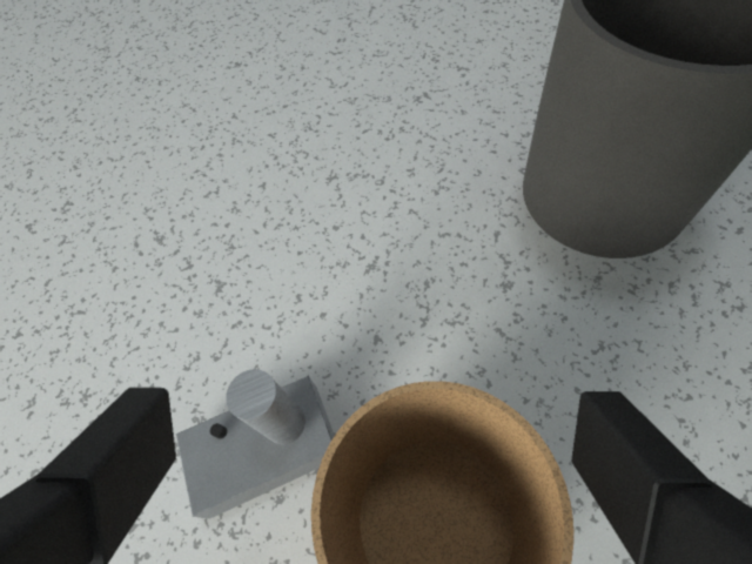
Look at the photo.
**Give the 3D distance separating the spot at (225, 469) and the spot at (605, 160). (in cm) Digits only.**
21.6

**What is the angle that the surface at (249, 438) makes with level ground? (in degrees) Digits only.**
0

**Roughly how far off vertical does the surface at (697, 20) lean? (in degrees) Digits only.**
1

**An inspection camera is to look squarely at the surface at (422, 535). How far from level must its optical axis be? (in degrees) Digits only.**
90

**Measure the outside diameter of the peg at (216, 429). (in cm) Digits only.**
0.6

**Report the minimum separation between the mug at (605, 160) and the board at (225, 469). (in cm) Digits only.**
15.6

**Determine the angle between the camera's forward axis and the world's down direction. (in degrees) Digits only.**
30

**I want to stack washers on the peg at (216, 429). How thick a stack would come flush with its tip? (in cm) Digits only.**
0.6

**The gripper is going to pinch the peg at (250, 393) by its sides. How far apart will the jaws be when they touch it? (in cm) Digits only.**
1.9

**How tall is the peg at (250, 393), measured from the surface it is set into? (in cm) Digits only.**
4.8

